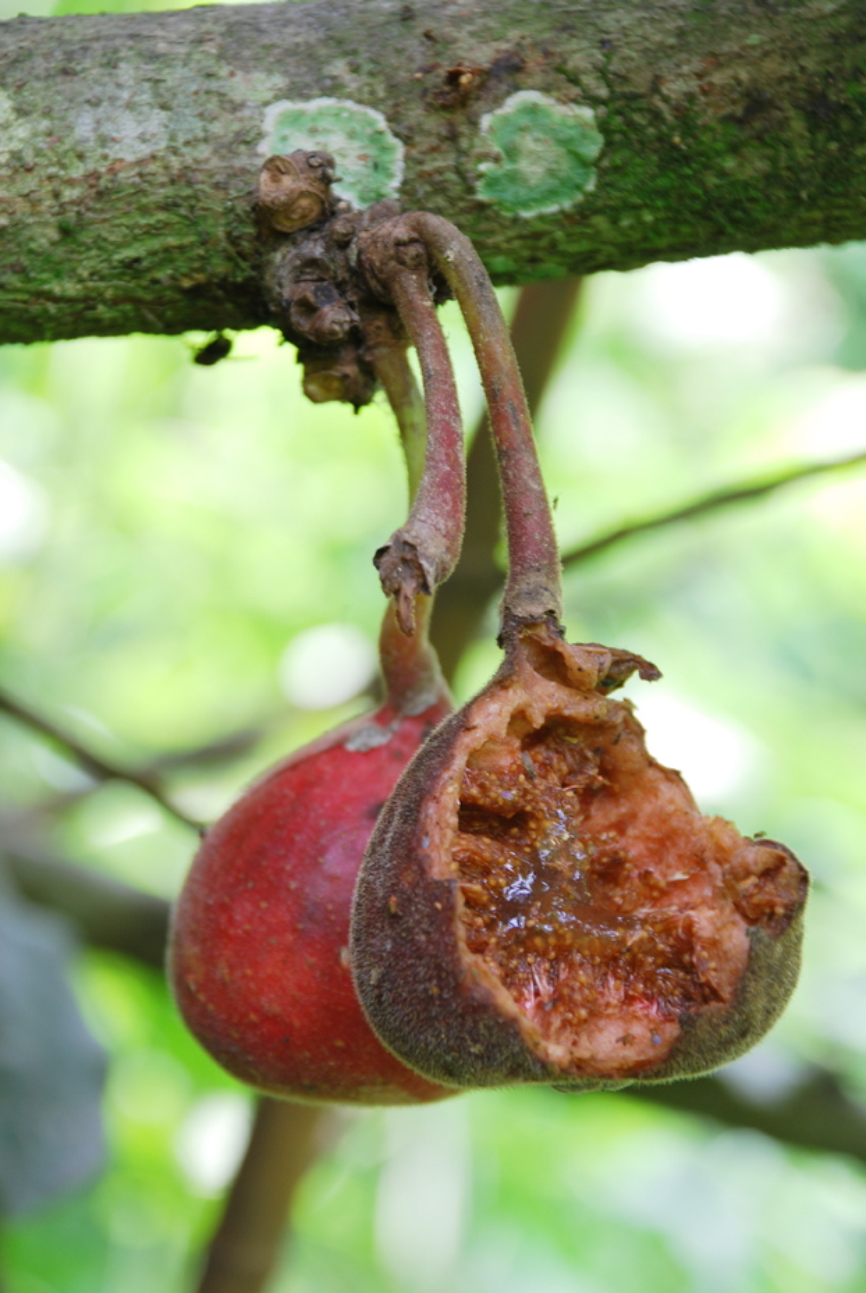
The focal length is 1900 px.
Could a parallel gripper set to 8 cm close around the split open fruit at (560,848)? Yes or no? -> Yes.
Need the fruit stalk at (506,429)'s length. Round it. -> I'd put the fruit stalk at (506,429) at 4 cm.
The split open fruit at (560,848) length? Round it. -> around 9 cm
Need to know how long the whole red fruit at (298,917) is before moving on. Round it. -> I make the whole red fruit at (298,917) about 6 cm.
